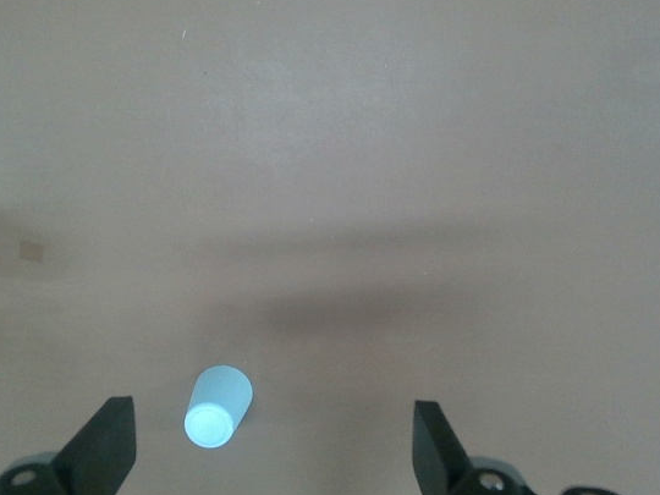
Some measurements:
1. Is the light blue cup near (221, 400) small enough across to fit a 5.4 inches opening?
yes
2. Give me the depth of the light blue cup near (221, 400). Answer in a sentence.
Judging by eye, the light blue cup near (221, 400) is 21.5 inches from the camera.
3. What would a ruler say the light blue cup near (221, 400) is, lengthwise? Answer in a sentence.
From one end to the other, the light blue cup near (221, 400) is roughly 4.0 inches.
